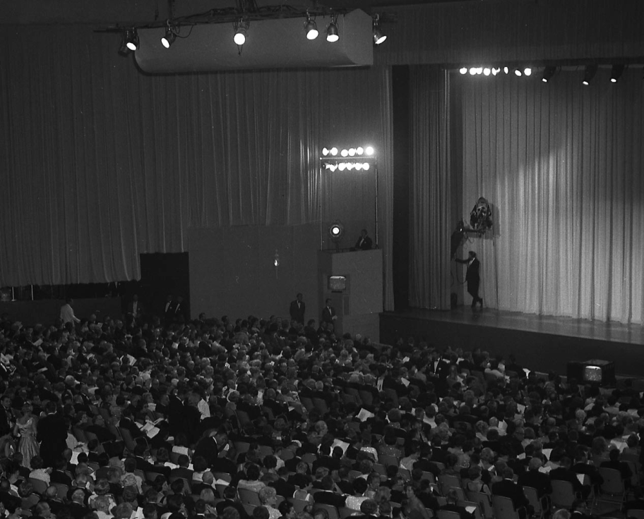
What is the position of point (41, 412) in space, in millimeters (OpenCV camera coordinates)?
(-3542, 1934, 16088)

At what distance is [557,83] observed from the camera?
28.2 meters

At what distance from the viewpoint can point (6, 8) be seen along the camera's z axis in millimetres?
27108

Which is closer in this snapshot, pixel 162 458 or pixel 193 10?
pixel 162 458

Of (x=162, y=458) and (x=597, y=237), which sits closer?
(x=162, y=458)

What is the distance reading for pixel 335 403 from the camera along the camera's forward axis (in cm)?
1770

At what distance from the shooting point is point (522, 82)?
94.6 ft

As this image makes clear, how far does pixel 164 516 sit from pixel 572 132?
18153 mm

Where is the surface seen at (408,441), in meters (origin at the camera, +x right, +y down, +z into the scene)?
(1.05, 2.20, 15.68)

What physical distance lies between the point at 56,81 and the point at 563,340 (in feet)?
39.8

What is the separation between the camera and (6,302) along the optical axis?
28056 mm

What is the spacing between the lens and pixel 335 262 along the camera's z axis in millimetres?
28319

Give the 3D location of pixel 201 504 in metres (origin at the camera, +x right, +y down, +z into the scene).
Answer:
(-1.15, 2.34, 12.21)

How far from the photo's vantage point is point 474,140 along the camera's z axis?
97.5 ft

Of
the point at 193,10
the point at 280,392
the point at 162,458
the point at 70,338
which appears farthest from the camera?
the point at 193,10

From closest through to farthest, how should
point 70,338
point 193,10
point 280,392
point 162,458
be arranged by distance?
point 162,458 → point 280,392 → point 70,338 → point 193,10

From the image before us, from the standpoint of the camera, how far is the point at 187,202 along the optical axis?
29466mm

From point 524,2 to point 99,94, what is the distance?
376 inches

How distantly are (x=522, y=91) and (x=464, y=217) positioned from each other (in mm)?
3159

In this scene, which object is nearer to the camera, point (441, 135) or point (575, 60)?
point (575, 60)

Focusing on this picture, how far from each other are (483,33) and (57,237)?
1011 cm

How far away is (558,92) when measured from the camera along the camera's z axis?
2828 cm

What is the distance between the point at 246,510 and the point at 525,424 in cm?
485
